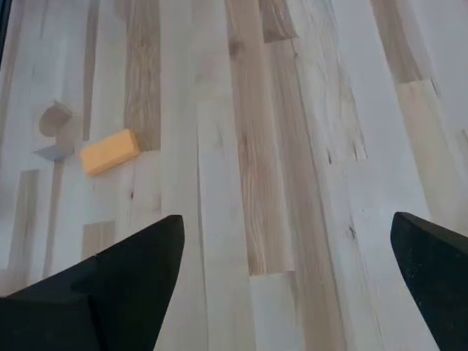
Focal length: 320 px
The span of the orange block along its longest direction is 0.064 metres.
The scene depth at the orange block is 0.356 metres.
The breadth of the orange block is about 0.032 metres.
